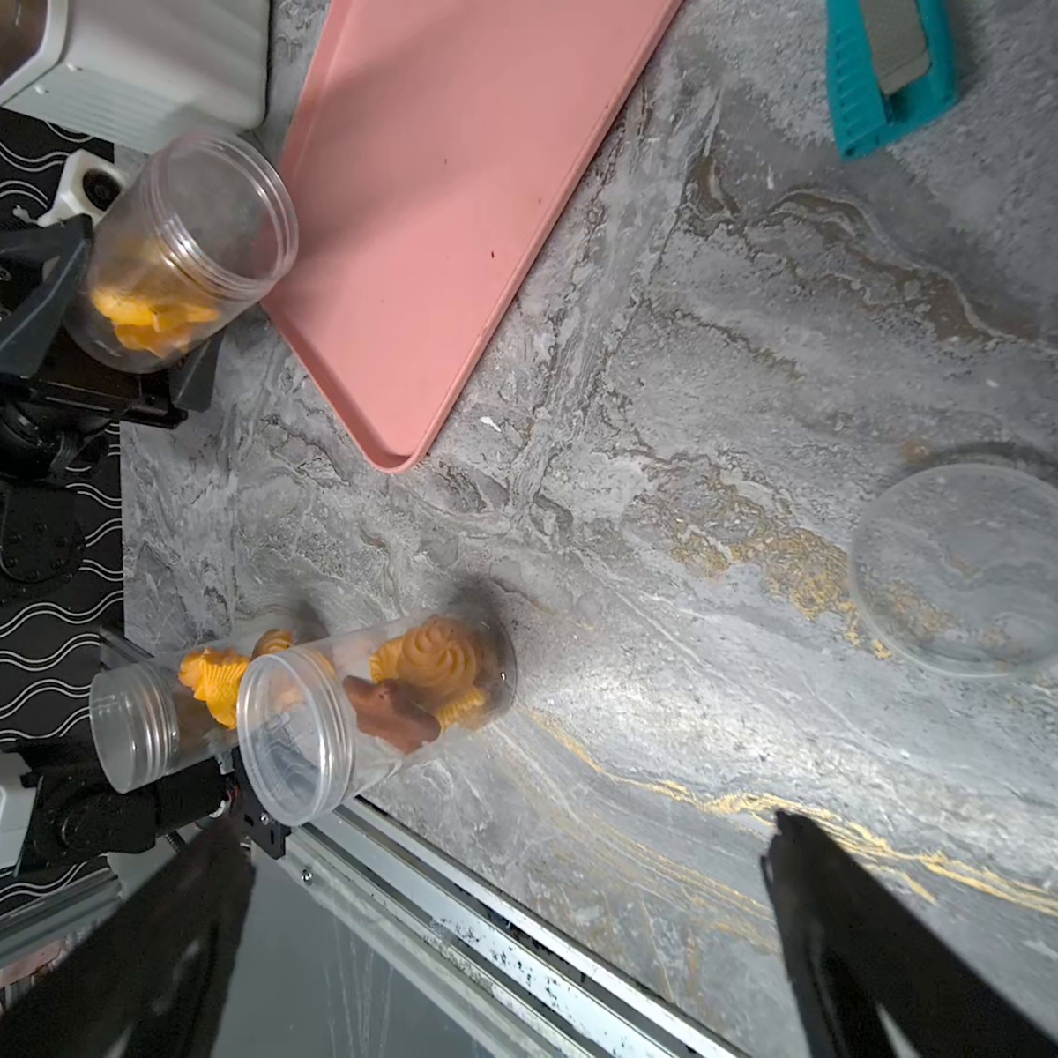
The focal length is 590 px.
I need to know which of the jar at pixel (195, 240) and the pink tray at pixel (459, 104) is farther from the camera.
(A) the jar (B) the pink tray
(B)
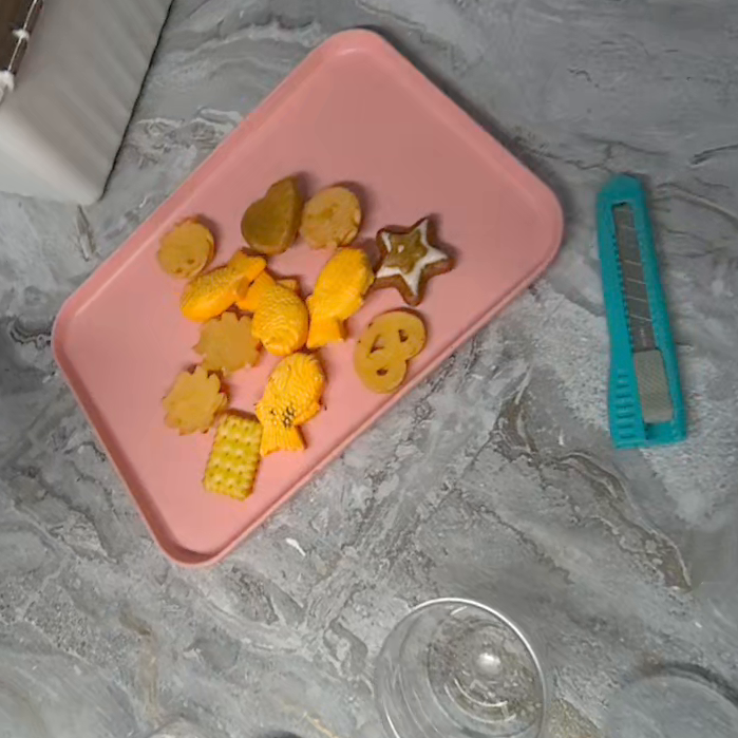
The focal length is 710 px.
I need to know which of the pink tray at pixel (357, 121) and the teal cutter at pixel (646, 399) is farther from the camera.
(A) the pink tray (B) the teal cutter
(A)
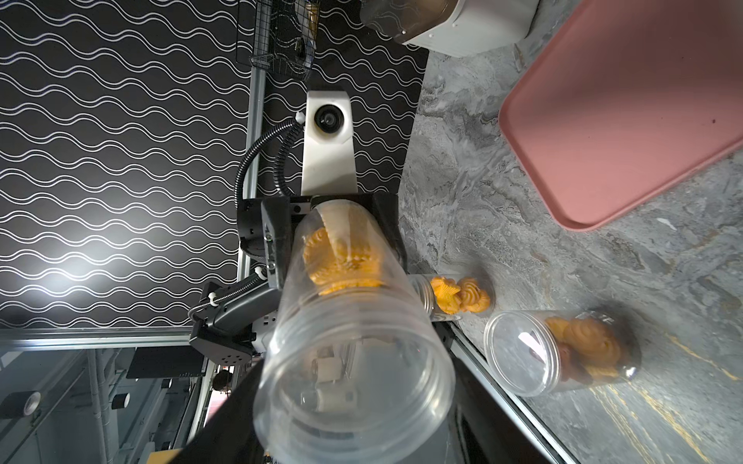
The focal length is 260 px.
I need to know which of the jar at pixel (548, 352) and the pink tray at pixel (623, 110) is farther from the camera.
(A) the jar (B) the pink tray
(B)
